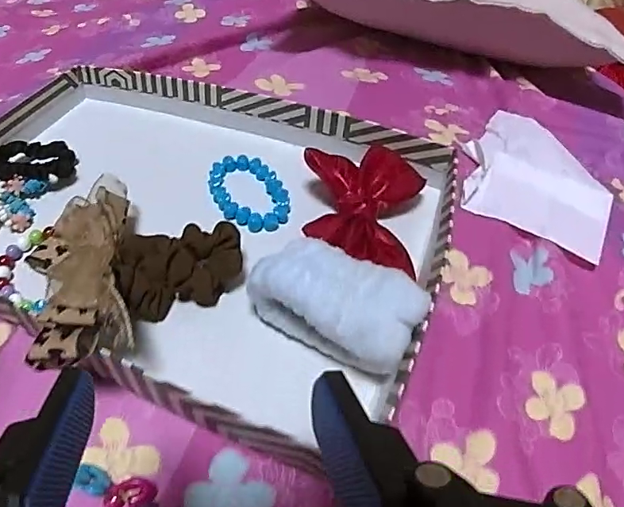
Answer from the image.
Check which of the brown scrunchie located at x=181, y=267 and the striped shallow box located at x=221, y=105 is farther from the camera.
the striped shallow box

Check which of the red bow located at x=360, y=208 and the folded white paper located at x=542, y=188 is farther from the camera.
the folded white paper

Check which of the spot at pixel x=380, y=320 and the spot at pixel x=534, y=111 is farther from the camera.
the spot at pixel x=534, y=111

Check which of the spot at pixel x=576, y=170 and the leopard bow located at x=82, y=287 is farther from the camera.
the spot at pixel x=576, y=170

